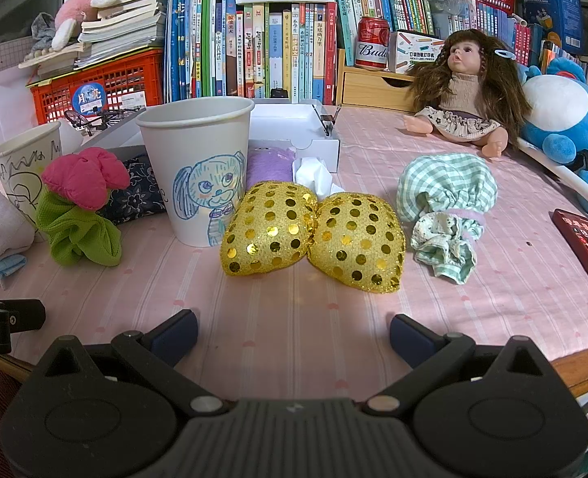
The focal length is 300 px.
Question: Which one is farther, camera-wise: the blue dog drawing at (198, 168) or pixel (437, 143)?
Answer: pixel (437, 143)

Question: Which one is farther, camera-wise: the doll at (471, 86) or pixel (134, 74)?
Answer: pixel (134, 74)

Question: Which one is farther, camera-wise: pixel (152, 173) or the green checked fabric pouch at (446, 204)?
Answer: pixel (152, 173)

